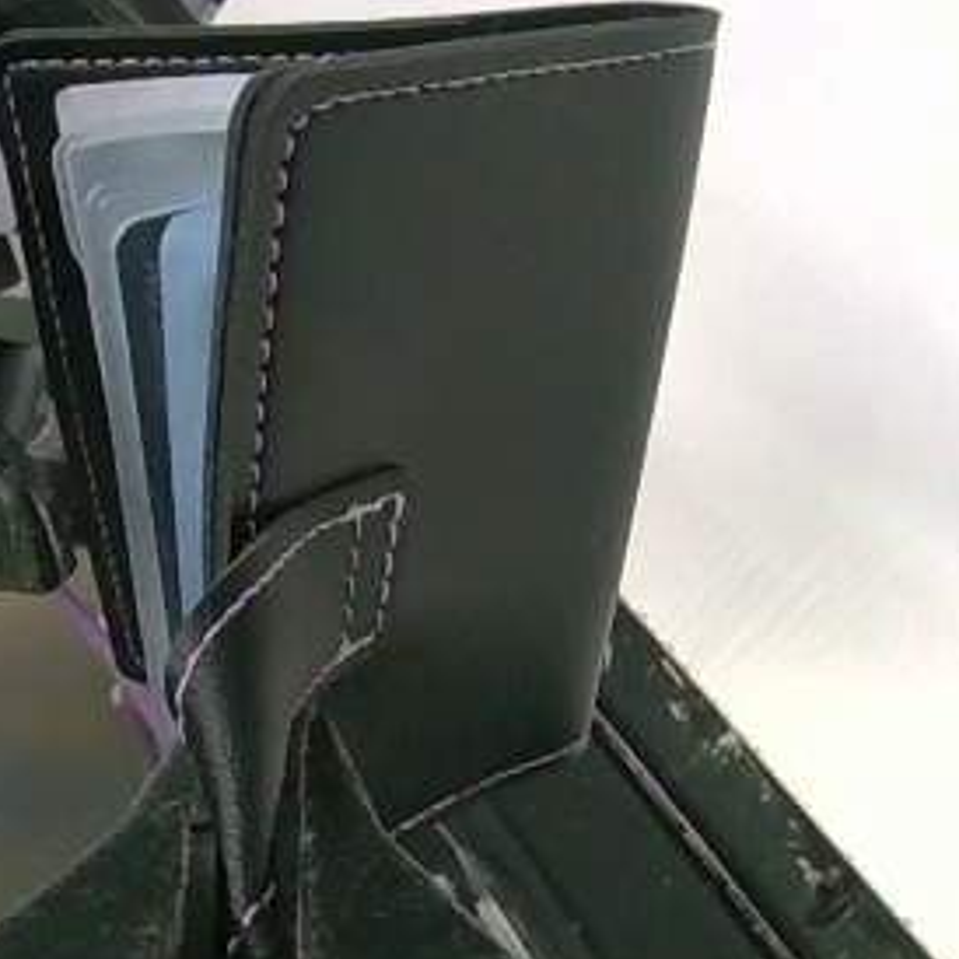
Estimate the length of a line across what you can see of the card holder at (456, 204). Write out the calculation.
True span ≈ 5.7 cm
Opposite edges: (65, 437), (648, 408)
Apparent span = √((648 - 65)² + (437 - 408)²) = 584 px
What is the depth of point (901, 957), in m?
0.350
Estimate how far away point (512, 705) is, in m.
0.150
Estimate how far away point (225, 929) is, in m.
0.093
